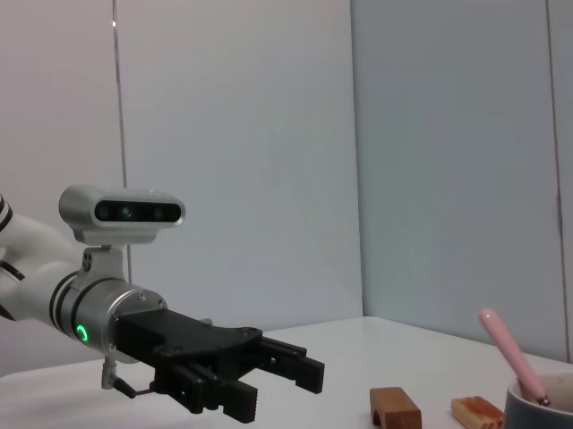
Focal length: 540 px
> The point at x=451, y=69 to the point at x=372, y=248, how far in meters?
0.329 metres.
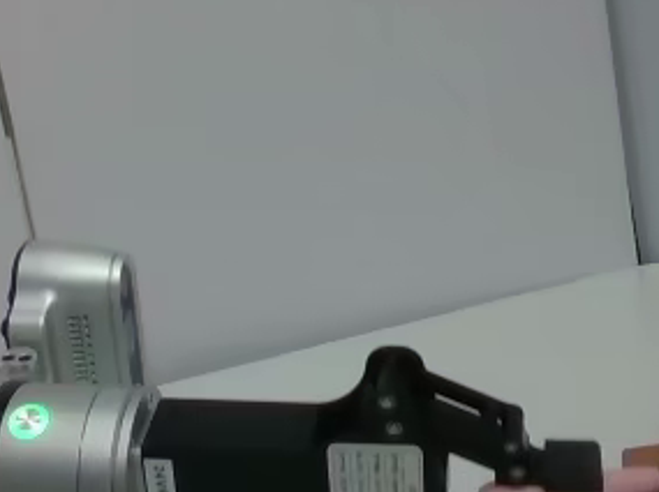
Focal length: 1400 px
> The point at x=230, y=430 to the point at x=625, y=15, how far in meters?
0.579 metres.
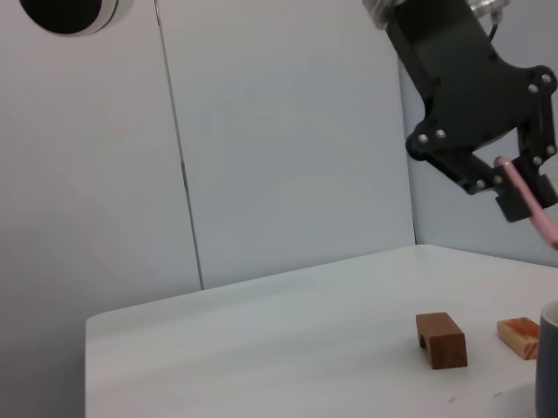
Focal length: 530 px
> The point at x=438, y=210 to the point at x=265, y=269, how far in meters?
0.314 metres.
